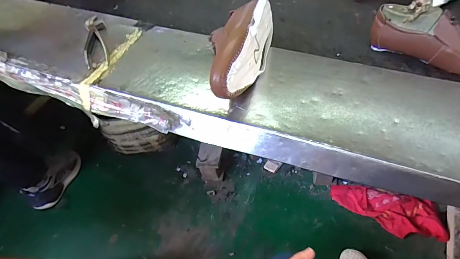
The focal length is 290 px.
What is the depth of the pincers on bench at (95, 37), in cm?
66.4
